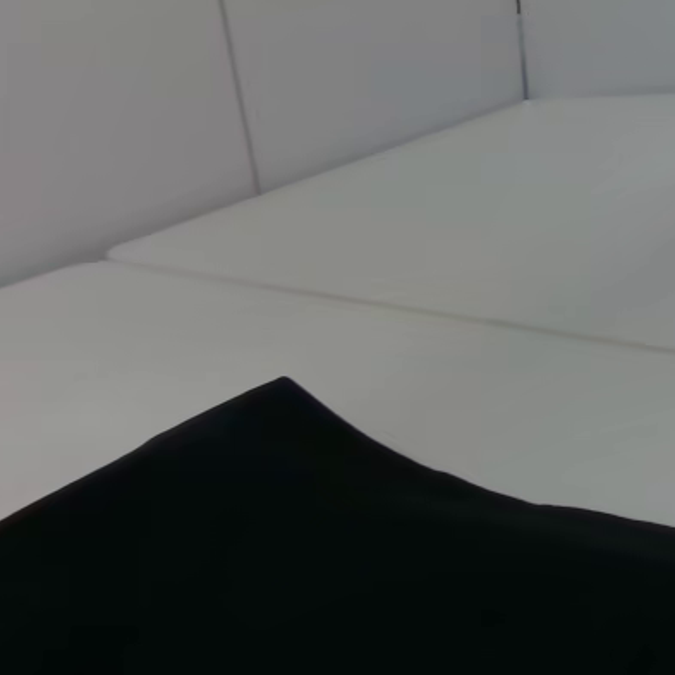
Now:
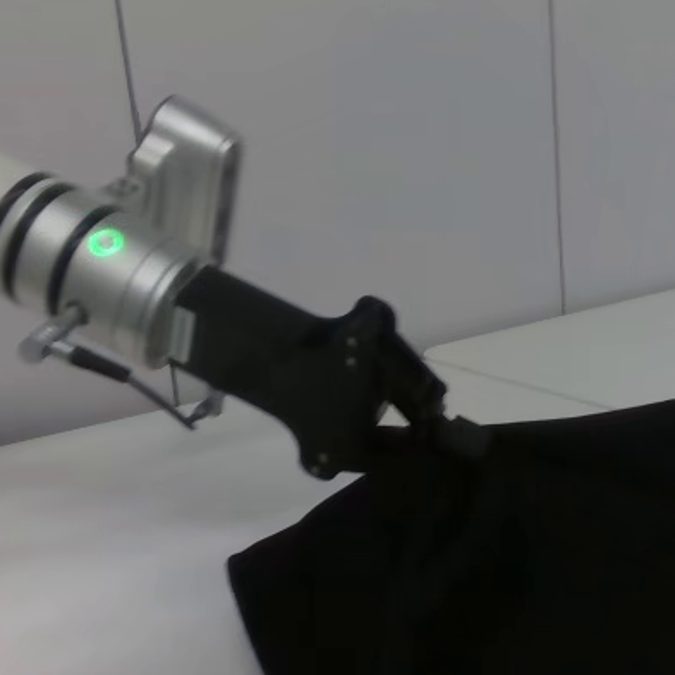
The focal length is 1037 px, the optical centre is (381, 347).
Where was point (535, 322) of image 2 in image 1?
[228, 206]
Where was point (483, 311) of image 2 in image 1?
[169, 201]
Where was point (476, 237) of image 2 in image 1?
[148, 121]
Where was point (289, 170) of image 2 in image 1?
out of view
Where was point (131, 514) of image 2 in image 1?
out of view
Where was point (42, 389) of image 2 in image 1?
out of view
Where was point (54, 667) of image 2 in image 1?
out of view
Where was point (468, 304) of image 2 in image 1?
[150, 196]
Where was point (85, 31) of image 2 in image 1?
out of view
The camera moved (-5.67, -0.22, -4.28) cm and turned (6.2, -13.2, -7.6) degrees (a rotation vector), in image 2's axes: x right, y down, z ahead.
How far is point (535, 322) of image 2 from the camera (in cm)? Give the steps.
In image 1: (228, 206)
Lens distortion: small
With the camera's turn undone = (228, 206) rotated by (-6.2, 13.2, 7.6) degrees = (480, 317)
Disparity in x = 480 - 535 = -55 px
Pixels from centre = 480 - 381 = 99 px
Depth = (focal length * move right - pixels from centre * move ahead) / disparity = (1037 * (-5.67) - 99 * (-4.28)) / (-55) = (-5879.79 - (-423.72)) / (-55) = -5456.07 / (-55) = 99.2 cm
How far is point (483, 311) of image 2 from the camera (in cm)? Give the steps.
In image 1: (169, 201)
Lens distortion: small
With the camera's turn undone = (169, 201) rotated by (-6.2, 13.2, 7.6) degrees = (424, 306)
Disparity in x = 424 - 483 = -59 px
Pixels from centre = 424 - 381 = 43 px
Depth = (focal length * move right - pixels from centre * move ahead) / disparity = (1037 * (-5.67) - 43 * (-4.28)) / (-59) = (-5879.79 - (-184.04)) / (-59) = -5695.75 / (-59) = 96.5 cm
